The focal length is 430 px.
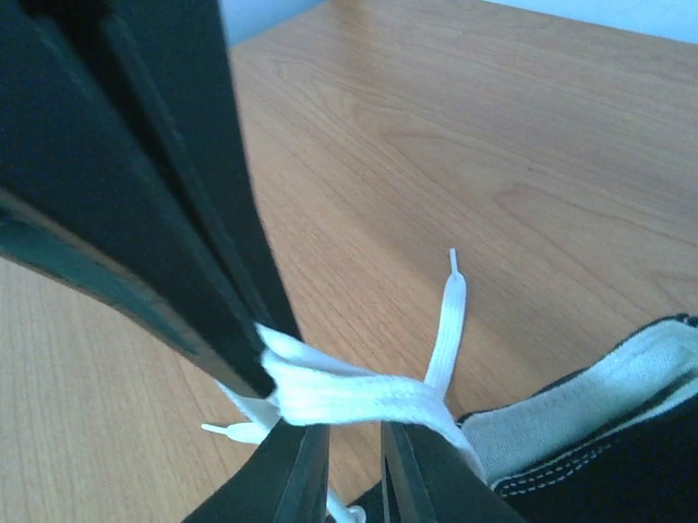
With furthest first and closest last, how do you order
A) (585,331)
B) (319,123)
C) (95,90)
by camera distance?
(319,123) > (585,331) > (95,90)

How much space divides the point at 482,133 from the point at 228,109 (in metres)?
0.26

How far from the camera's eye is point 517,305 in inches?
8.04

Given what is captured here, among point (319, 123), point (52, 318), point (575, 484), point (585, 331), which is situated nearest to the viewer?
point (575, 484)

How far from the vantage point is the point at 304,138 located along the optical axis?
0.34 metres

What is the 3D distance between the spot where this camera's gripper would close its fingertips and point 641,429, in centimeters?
8.1

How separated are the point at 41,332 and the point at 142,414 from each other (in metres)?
0.11

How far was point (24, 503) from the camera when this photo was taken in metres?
0.20

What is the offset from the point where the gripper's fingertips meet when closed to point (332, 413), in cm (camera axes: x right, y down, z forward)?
(-0.4, -0.8, -2.3)

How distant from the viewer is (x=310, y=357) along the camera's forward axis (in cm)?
7.8

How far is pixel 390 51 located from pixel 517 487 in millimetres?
393

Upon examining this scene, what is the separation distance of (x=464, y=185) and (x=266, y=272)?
21.5cm

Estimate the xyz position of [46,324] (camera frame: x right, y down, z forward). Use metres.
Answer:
(-0.196, 0.041, 0.273)

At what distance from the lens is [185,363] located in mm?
227

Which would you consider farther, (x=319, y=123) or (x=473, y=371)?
(x=319, y=123)

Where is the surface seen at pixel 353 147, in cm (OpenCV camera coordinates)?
(0.3, -8.5, 32.0)

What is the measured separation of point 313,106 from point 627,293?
0.934 ft

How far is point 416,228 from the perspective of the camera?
25.2cm

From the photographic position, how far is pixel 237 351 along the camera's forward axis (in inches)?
2.86

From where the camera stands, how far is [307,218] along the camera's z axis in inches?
11.04

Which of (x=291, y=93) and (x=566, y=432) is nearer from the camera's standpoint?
(x=566, y=432)

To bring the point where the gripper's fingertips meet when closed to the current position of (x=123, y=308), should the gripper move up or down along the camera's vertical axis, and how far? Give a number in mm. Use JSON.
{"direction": "up", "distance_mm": 25}

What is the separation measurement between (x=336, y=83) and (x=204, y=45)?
0.36 m

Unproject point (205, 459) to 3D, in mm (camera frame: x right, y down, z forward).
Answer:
(-65, 89, 191)

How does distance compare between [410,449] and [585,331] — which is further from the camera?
[585,331]

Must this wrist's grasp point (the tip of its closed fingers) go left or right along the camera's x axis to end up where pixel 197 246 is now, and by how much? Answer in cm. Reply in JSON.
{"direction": "left", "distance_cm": 2.4}

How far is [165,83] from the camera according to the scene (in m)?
0.06
